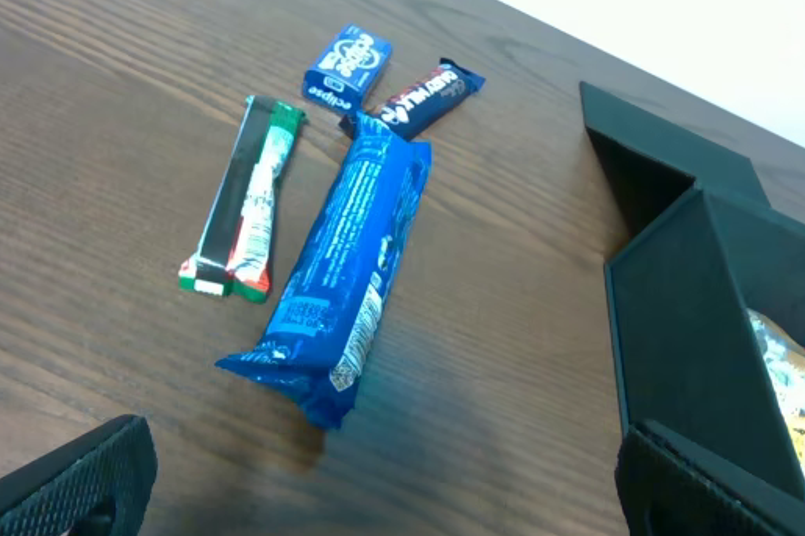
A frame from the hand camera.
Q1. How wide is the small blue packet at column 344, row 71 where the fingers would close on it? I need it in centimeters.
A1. 3.9 centimetres.

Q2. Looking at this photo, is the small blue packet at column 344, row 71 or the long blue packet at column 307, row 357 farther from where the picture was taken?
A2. The small blue packet.

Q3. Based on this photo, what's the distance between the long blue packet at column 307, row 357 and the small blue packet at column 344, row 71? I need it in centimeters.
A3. 21.4 centimetres.

